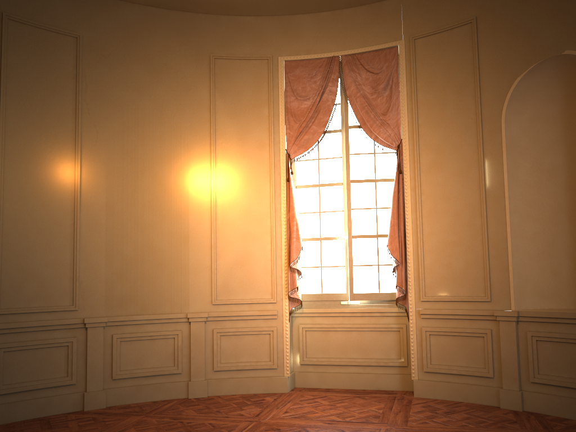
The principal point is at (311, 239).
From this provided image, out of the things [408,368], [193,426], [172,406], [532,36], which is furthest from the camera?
[408,368]

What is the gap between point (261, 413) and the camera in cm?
458

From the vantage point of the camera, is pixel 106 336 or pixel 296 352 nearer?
pixel 106 336

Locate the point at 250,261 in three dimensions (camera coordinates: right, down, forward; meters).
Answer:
(-0.67, 0.25, 5.53)

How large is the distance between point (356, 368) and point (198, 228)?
233 centimetres

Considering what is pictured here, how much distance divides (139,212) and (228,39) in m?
2.23

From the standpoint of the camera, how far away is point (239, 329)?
214 inches

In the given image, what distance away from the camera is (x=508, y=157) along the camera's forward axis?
473 centimetres

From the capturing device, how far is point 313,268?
18.8ft

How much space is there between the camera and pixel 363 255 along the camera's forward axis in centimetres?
551

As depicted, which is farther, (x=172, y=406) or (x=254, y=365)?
(x=254, y=365)

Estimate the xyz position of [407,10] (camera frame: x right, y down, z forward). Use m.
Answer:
(1.04, -2.46, 5.38)

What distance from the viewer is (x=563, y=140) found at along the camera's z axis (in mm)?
4753

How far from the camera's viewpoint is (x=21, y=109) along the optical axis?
4.74 metres

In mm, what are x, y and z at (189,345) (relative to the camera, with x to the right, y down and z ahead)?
(-1304, 1142, 5343)

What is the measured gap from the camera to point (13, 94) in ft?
15.4

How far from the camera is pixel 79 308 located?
4.93m

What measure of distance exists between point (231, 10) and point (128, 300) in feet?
11.1

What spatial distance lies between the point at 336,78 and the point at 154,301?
3.16m

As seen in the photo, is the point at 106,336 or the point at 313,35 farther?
the point at 313,35

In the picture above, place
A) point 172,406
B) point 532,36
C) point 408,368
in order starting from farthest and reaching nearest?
point 408,368 > point 172,406 > point 532,36

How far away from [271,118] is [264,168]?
575 mm

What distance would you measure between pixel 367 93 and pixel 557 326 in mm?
3057
